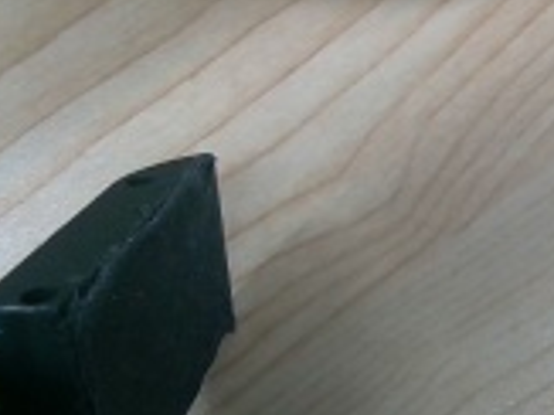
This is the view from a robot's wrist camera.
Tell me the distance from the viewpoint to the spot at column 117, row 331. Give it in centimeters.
Roughly 7.0 centimeters.
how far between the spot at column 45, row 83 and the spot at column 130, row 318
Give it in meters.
Approximately 0.066 meters.
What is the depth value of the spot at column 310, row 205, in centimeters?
Depth: 10.9 centimeters.
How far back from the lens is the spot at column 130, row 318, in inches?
I'd estimate 2.9 inches.
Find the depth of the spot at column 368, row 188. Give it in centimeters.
Somewhere near 10.8 centimeters.
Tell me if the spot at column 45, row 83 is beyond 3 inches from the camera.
yep
